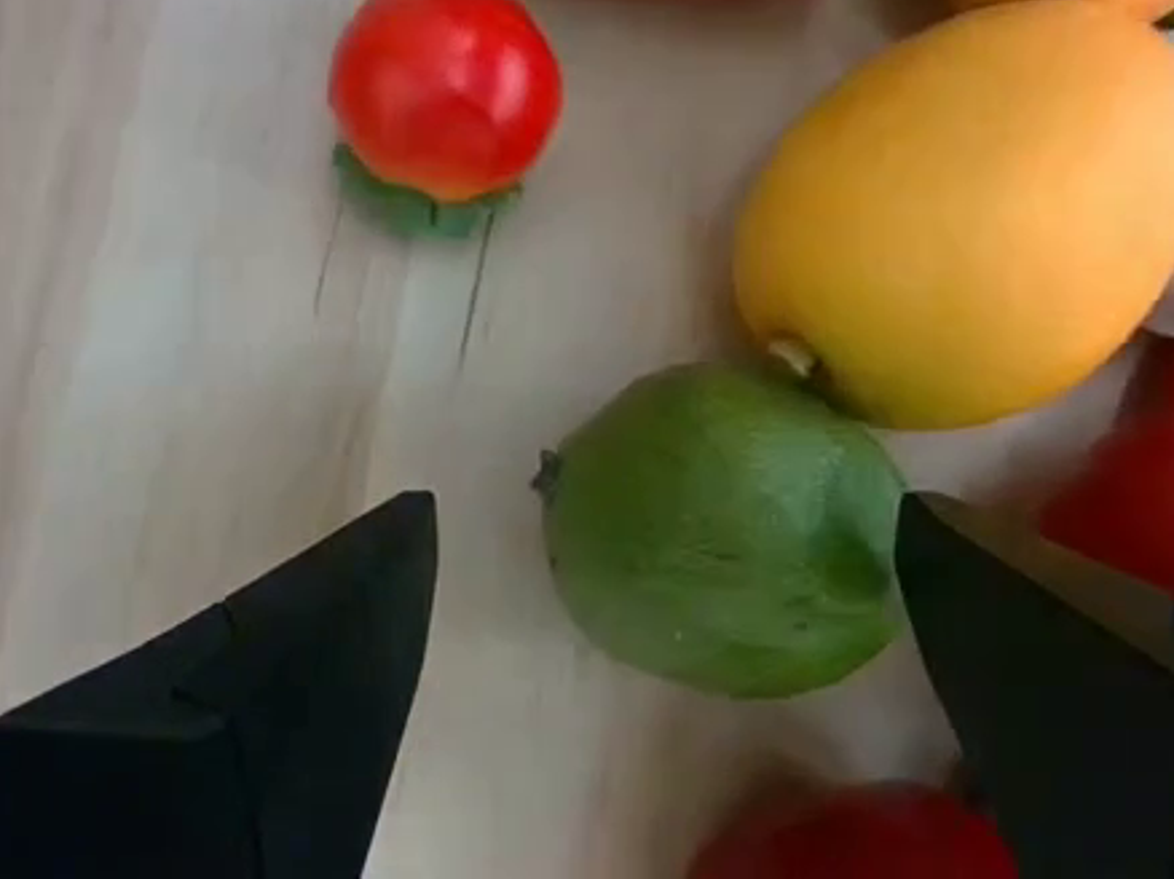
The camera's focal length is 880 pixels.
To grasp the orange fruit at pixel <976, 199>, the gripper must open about 5cm.
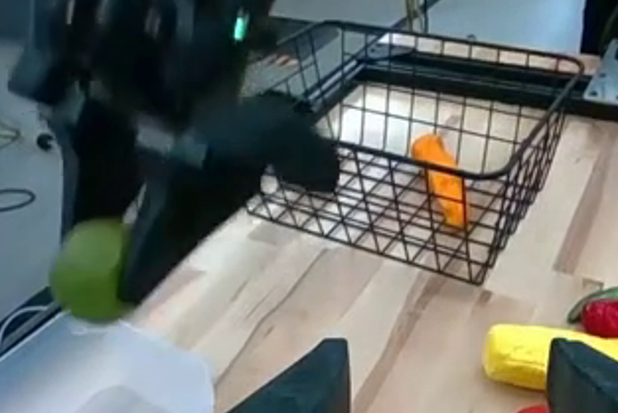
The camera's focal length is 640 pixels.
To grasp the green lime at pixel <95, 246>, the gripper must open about 3cm.
